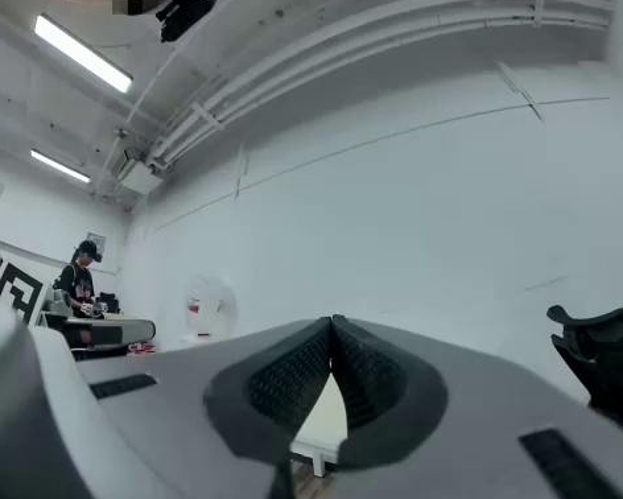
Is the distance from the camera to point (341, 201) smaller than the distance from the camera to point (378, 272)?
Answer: no
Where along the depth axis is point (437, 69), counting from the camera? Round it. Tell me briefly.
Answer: The depth at point (437, 69) is 3 feet.
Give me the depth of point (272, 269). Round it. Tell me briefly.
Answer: Point (272, 269) lies at roughly 4 feet from the camera.
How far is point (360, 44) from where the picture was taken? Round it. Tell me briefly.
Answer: The camera is separated from point (360, 44) by 3 feet.
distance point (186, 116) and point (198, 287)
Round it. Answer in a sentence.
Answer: Taking depth into account, point (186, 116) and point (198, 287) are 6 feet apart.
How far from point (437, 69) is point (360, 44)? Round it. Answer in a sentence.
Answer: Measured in 3D, the distance from point (360, 44) to point (437, 69) is 2 feet.
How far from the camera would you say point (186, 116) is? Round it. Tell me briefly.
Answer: The depth of point (186, 116) is 6 feet.
